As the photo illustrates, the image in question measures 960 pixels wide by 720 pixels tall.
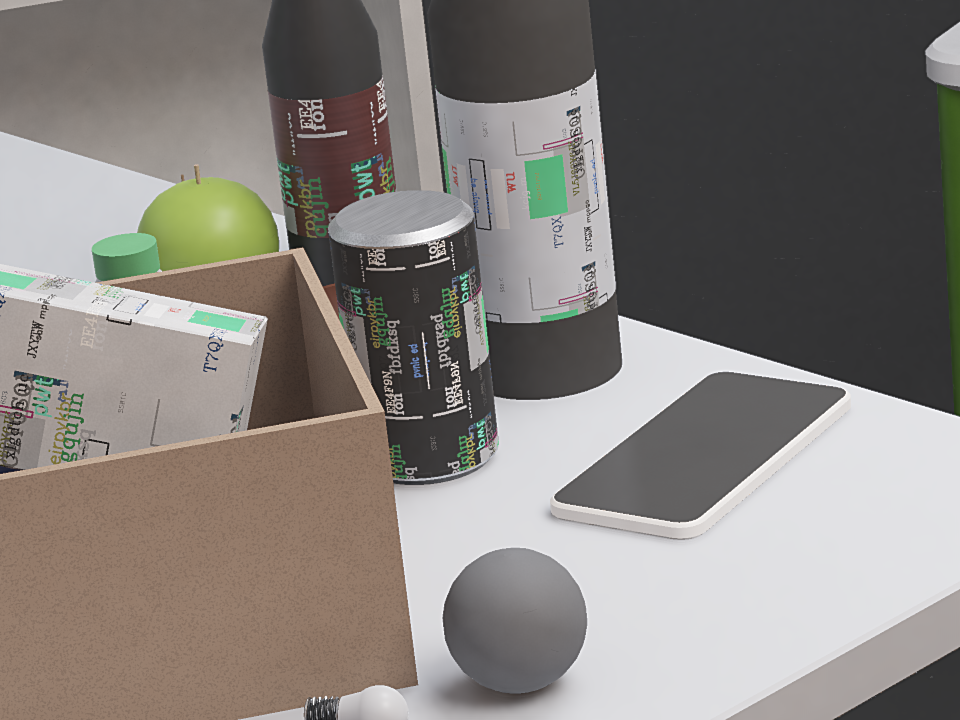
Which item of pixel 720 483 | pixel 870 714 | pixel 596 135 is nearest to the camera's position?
pixel 720 483

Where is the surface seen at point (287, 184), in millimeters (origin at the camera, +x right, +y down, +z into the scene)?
(-100, -91, 1709)

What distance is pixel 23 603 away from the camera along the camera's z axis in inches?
50.17

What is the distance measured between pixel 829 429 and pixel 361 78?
32.8 centimetres

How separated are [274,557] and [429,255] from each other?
21.8cm

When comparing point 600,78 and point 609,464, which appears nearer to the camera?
point 609,464

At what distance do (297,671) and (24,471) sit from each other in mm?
139

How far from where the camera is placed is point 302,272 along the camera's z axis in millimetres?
1431

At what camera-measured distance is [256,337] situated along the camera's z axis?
52.16 inches

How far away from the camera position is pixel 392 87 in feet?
8.918

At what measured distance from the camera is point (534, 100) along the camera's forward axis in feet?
5.006

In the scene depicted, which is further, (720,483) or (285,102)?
(285,102)

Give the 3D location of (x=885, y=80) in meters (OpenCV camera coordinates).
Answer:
(0.503, -0.346, 4.085)

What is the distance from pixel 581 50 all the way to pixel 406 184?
47.56 inches

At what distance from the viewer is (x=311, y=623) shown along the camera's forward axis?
1.303 m

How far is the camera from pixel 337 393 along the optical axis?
1.377 meters

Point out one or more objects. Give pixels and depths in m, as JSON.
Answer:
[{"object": "can", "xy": [419, 328], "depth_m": 1.470}, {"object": "ball", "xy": [514, 620], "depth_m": 1.275}]

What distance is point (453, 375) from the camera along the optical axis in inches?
58.42
